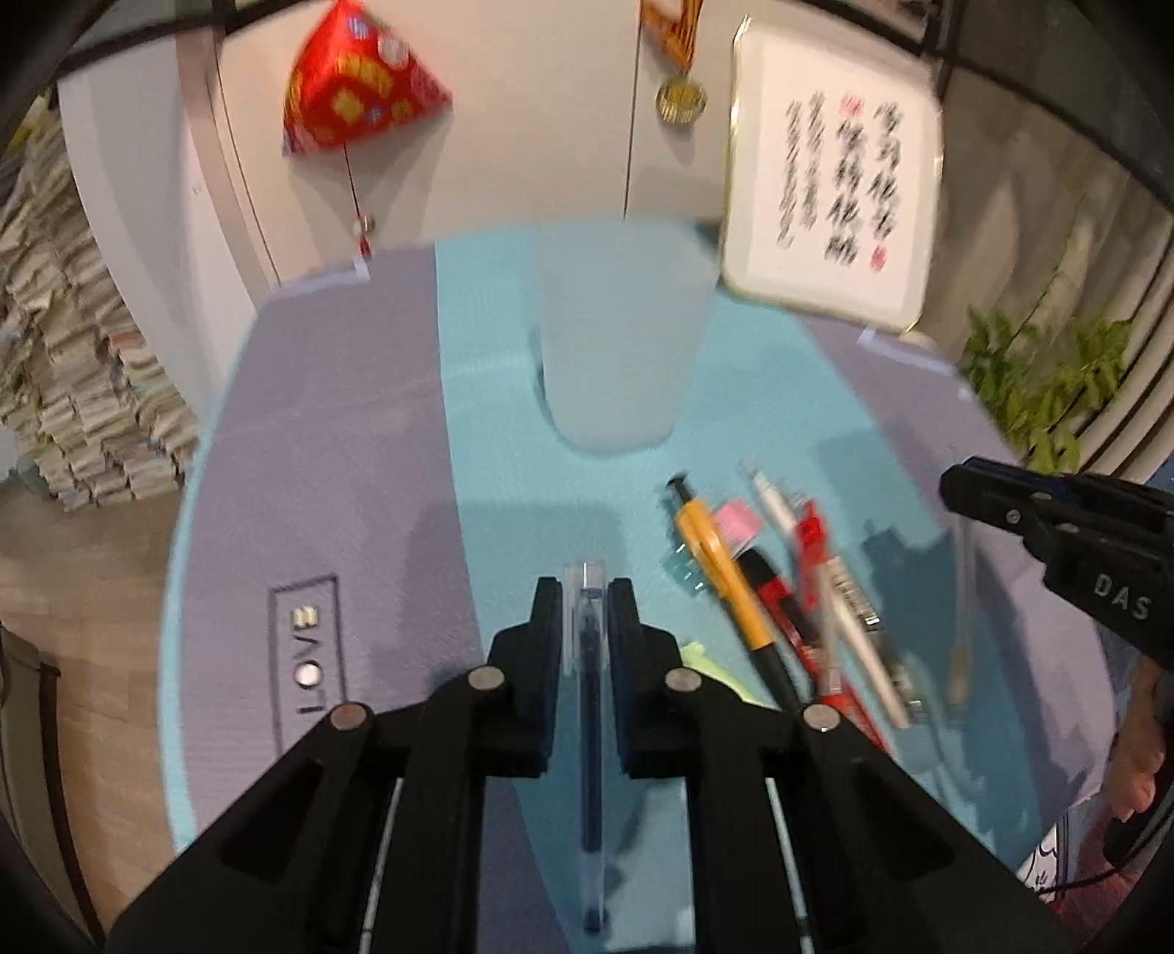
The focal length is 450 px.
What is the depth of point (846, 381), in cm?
26.7
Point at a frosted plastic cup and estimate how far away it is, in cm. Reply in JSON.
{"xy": [625, 293], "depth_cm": 14.4}
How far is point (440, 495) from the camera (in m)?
0.206
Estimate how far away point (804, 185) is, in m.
0.257
